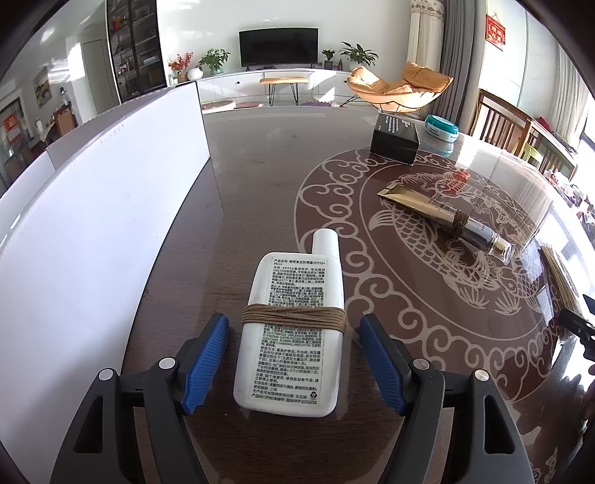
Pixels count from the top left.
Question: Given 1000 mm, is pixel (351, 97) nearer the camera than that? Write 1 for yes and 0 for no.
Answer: 0

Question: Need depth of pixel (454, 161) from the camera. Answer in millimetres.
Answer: About 286 mm.

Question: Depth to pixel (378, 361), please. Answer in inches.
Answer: About 3.4 in.

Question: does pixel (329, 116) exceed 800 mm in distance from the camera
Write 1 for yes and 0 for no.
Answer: 0

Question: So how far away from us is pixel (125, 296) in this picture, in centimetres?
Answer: About 12.1 cm.

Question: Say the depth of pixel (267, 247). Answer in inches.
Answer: About 6.7 in.

